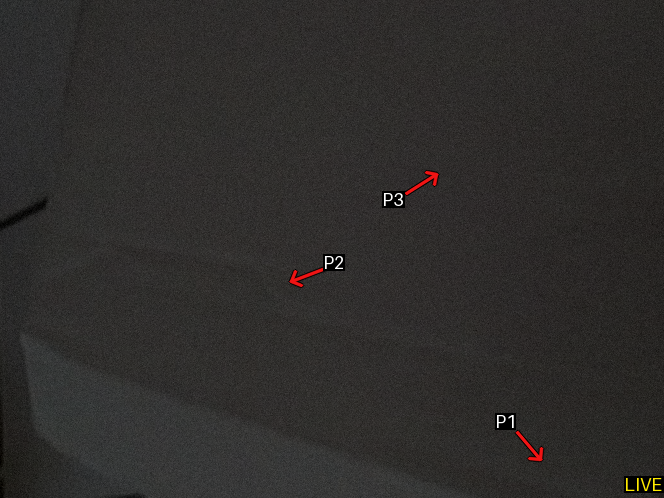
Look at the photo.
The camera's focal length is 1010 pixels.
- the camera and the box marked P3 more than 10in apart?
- No
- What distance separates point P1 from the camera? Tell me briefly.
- Point P1 sits 5.9in from the camera.
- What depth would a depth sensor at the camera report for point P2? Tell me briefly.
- Looking through the camera, point P2 is about 7.8in away.
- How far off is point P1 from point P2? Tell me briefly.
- The Euclidean distance from point P2 to point P1 measures 2.7in.
